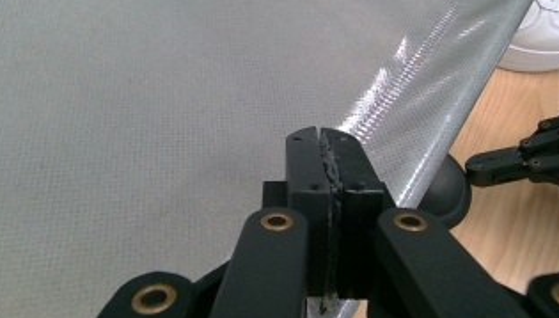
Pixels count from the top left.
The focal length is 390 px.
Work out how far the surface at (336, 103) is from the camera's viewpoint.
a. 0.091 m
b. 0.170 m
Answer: b
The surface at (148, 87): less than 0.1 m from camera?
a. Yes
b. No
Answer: b
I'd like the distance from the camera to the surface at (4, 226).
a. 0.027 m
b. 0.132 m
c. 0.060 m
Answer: b
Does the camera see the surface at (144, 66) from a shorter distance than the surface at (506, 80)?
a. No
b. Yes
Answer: b
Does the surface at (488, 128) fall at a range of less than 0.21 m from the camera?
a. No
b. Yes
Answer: a
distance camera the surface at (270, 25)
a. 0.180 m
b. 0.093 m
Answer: a
